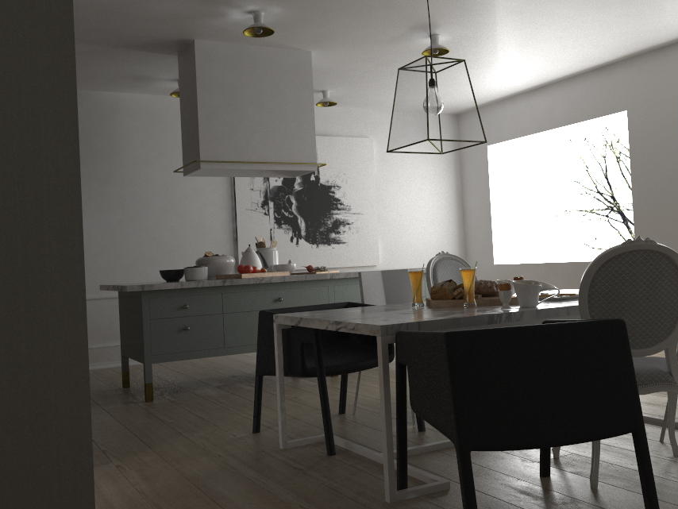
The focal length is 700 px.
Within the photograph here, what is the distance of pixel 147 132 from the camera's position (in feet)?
20.3

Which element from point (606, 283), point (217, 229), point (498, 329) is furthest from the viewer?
point (217, 229)

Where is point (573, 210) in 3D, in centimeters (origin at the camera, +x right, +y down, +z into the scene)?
(232, -44, 705)

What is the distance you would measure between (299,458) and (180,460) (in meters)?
0.51

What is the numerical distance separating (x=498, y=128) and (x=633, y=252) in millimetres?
5238

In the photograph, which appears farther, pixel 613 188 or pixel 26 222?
pixel 613 188

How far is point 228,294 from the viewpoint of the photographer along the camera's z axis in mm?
4549

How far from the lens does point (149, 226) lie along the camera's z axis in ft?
20.2

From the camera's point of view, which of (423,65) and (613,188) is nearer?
(423,65)

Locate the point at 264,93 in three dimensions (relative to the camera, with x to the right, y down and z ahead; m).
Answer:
(-0.53, -1.16, 5.03)

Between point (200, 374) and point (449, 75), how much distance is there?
3.30 meters

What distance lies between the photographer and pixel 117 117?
19.9 feet

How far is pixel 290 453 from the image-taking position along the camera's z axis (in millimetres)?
2981

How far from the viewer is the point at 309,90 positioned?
520cm

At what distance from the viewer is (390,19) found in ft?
15.2

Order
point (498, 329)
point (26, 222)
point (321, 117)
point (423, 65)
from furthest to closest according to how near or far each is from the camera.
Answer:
point (321, 117) > point (423, 65) > point (498, 329) > point (26, 222)

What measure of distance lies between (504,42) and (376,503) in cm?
398

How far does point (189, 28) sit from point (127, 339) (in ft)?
6.87

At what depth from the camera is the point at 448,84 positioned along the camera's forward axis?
21.3ft

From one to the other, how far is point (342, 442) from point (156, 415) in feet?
4.34

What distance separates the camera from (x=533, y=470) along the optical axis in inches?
102

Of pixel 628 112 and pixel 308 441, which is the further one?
pixel 628 112

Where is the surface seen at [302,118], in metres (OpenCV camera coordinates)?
(-0.27, -1.00, 5.17)
